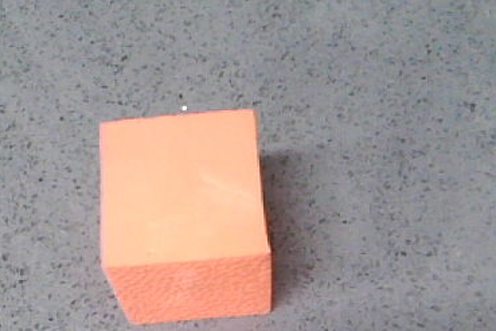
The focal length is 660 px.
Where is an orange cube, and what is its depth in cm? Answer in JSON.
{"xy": [184, 249], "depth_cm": 22.8}
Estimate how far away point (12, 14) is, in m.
0.366
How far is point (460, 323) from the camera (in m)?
0.273
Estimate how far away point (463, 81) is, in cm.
33.1
